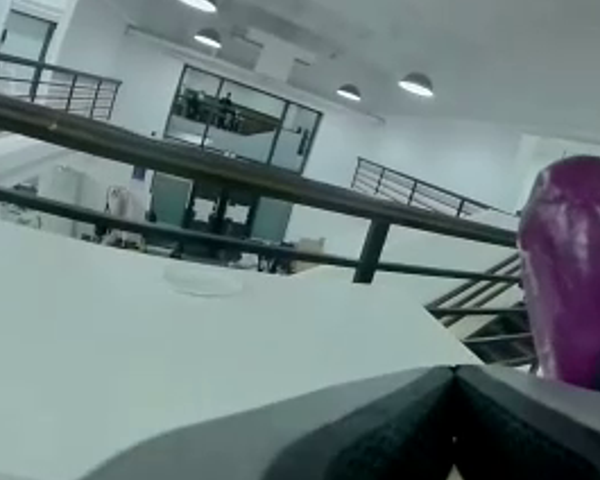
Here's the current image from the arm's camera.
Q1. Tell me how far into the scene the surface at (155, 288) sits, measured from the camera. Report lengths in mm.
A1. It's 771 mm away.

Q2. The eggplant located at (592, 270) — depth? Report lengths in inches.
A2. Around 2.8 in.

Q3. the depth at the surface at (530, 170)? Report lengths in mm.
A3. The depth is 4367 mm.

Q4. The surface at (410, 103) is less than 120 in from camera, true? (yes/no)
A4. no

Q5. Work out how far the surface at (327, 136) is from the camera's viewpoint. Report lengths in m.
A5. Around 7.109 m.

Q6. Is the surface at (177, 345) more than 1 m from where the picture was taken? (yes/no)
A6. no

